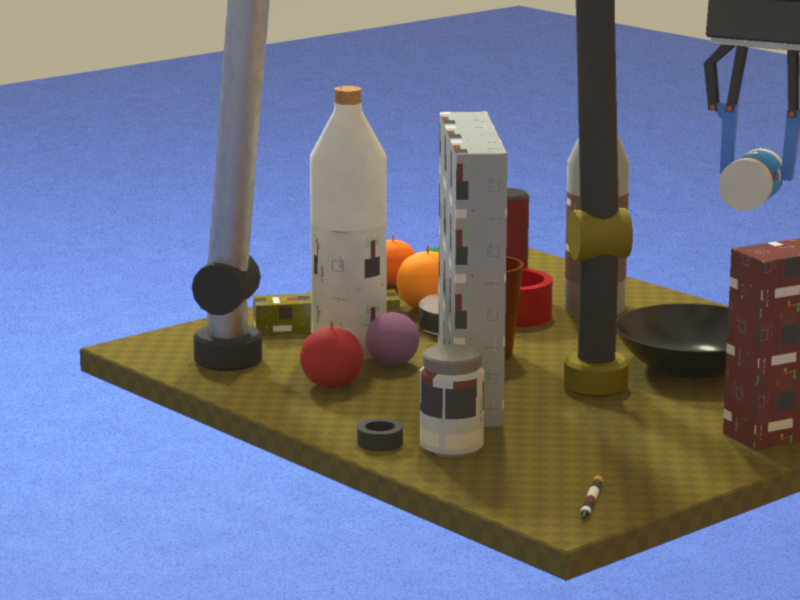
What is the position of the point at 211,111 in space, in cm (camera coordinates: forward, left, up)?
(701.3, 58.0, 58.0)

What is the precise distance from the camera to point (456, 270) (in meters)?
2.372

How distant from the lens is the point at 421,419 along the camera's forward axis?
2.345m

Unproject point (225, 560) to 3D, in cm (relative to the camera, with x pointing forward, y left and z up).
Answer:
(371.8, 28.5, -42.5)

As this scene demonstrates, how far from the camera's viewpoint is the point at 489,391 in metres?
2.414

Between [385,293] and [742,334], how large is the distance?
0.479 meters

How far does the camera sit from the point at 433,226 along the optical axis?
225.12 inches

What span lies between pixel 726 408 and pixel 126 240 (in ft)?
11.027

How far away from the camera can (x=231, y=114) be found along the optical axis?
8.284 ft

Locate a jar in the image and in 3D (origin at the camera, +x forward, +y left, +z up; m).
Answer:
[452,400], at (2.315, -0.053, -0.102)

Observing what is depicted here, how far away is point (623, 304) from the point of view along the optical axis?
2.823 meters

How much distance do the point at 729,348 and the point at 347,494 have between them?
1702 millimetres

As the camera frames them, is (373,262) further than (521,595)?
No

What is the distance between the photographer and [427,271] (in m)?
2.787

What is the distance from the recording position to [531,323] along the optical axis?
2764 mm

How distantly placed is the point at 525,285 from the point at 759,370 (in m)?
0.548

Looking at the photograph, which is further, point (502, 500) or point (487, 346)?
point (487, 346)

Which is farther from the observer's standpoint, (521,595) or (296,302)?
(521,595)
